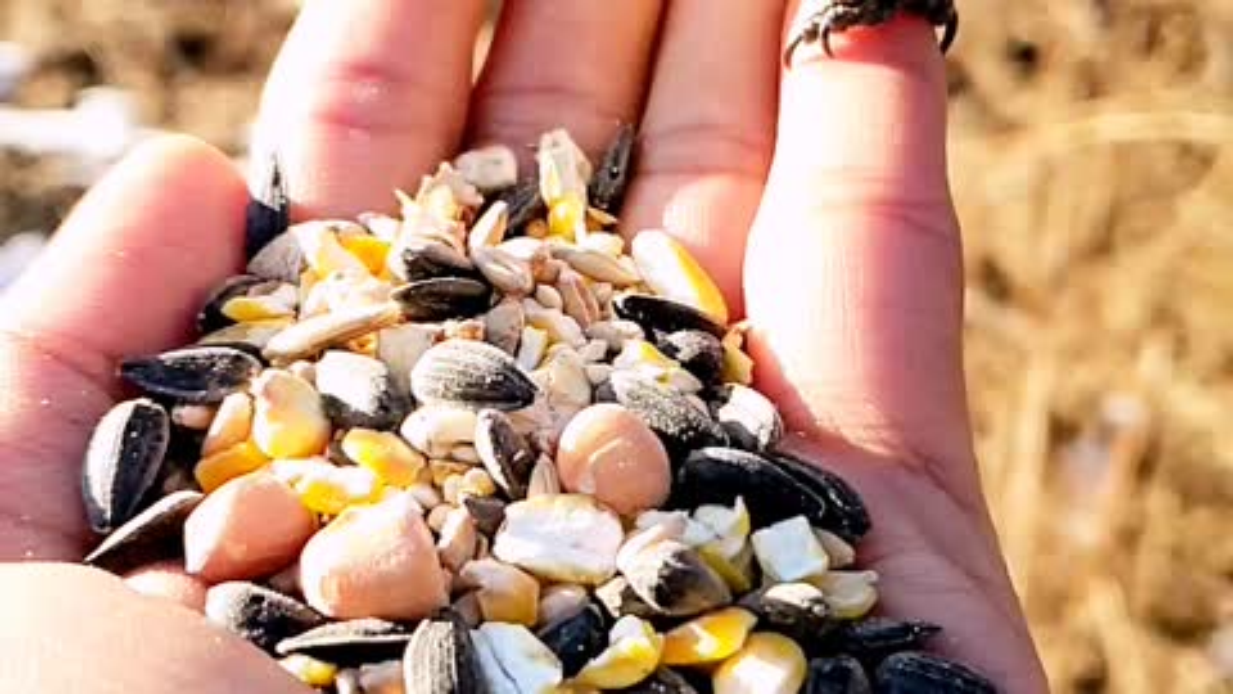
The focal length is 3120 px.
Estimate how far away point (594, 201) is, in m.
0.27
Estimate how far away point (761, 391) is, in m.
0.26
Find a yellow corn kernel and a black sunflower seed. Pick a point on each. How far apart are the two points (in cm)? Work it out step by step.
Yellow corn kernel: at (707, 638), depth ≈ 22.9 cm
Black sunflower seed: at (746, 484), depth ≈ 23.9 cm
Gap in the image plane ≈ 1.1 cm
Depth gap = 23.9 - 22.9 = 1.0 cm
Distance = √(gap in the image plane² + depth gap²) = √(1.1² + 1.0²) = 1.5 cm
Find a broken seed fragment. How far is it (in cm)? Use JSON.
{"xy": [561, 538], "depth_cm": 23.2}
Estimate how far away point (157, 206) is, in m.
0.26
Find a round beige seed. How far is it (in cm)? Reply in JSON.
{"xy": [373, 564], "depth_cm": 22.6}
